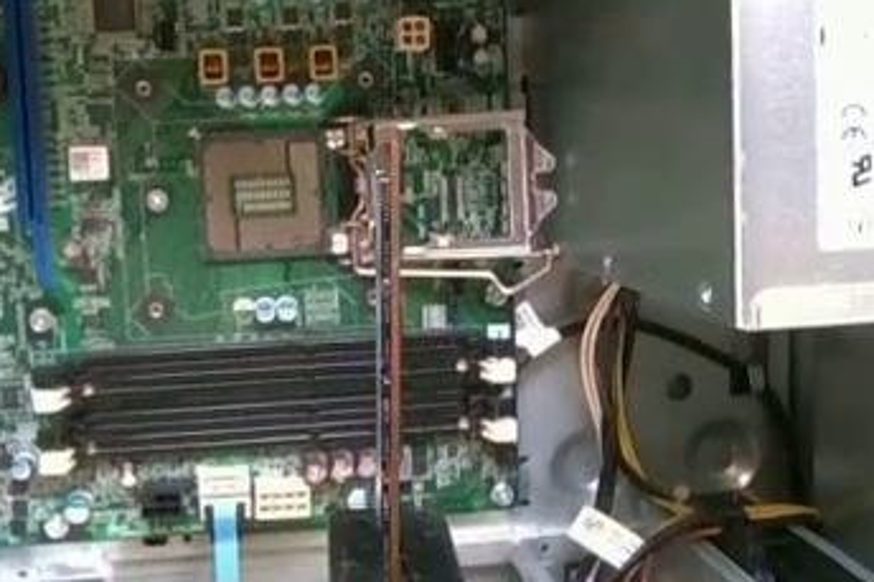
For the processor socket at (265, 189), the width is 4.0 centimetres.
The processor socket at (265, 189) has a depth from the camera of 34.3 centimetres.
